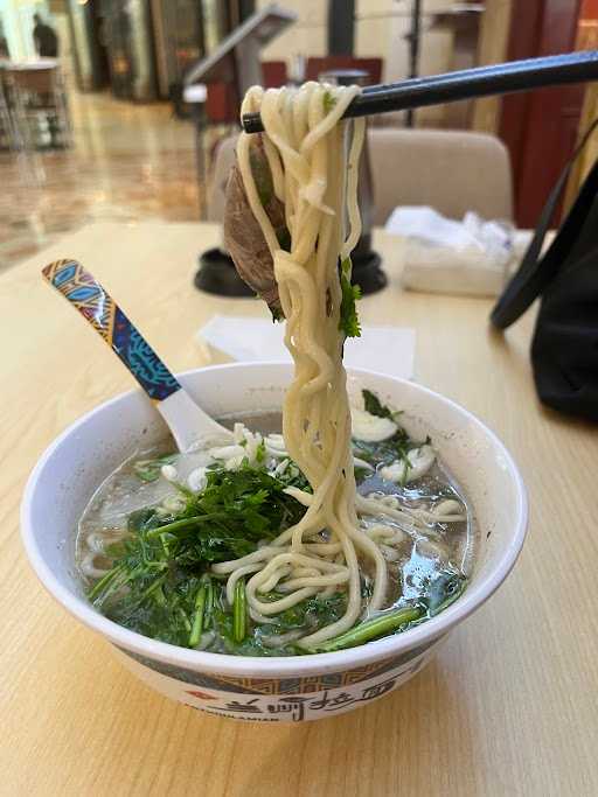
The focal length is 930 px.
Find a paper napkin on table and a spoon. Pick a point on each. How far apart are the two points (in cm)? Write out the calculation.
Paper napkin on table: at (272, 345), depth: about 59.0 cm
Spoon: at (133, 352), depth: about 44.2 cm
Offset across the image: about 6.3 cm
Depth offset = 59.0 - 44.2 = 14.8 cm
Total distance = sqrt(offset across the image^2 + depth offset^2) = sqrt(6.3^2 + 14.8^2) = 16.1 cm
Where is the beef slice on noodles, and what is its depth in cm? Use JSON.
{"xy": [250, 230], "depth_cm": 34.3}
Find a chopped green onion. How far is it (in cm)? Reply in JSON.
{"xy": [371, 629], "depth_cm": 33.2}
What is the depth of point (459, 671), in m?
0.355
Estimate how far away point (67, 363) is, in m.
0.602
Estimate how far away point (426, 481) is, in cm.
41.9
